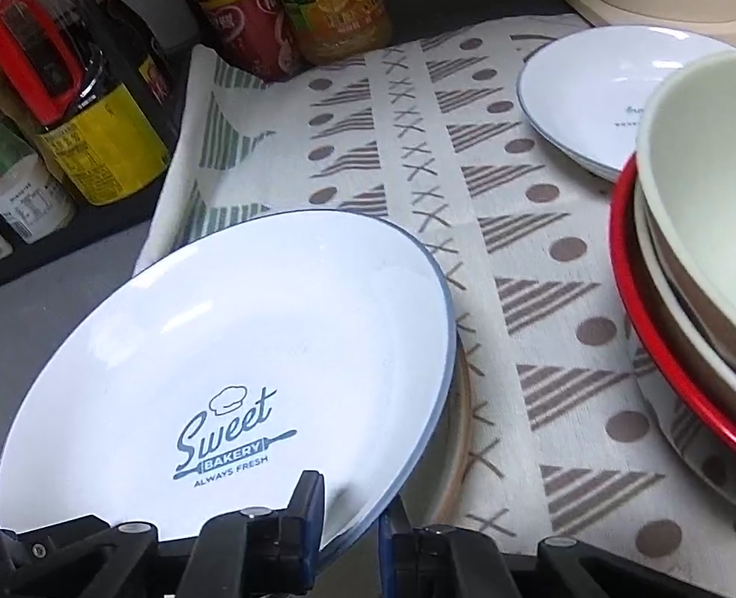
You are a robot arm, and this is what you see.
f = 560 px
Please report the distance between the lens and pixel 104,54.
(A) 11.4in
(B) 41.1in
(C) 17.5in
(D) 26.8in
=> (A)
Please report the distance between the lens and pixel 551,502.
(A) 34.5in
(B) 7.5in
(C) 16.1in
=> (B)
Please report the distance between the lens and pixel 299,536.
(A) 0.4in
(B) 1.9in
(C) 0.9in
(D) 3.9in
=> (D)
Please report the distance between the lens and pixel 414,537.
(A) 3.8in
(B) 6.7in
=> (A)
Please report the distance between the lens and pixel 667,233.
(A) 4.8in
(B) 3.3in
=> (A)
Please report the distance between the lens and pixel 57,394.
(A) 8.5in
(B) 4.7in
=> (A)
